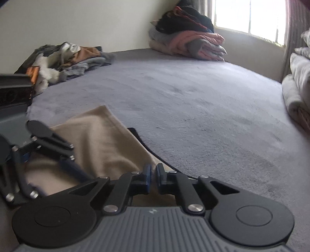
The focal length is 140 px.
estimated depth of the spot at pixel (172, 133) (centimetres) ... 26.8
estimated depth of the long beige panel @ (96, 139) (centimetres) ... 21.9
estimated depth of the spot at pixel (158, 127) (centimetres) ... 28.2
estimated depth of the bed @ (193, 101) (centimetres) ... 38.7
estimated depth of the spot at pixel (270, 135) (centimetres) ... 27.0
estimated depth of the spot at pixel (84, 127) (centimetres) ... 23.8
